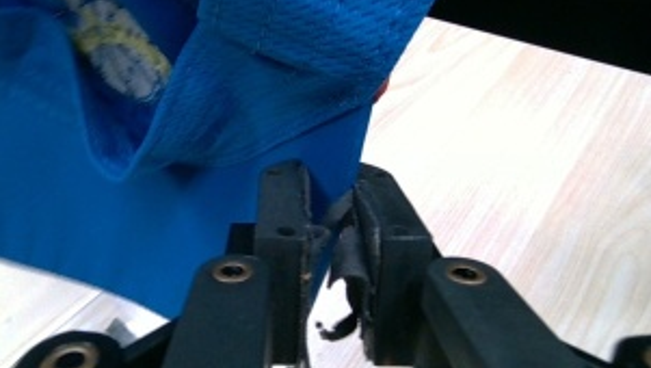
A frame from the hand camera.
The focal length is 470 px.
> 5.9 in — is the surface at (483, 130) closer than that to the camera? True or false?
False
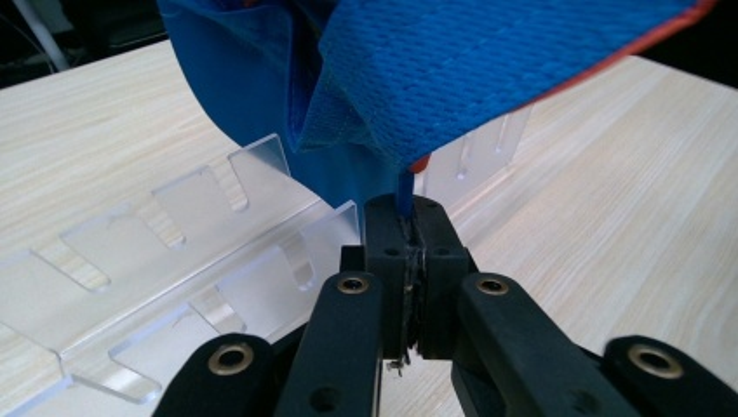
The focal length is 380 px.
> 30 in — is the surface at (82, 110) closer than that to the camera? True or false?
True
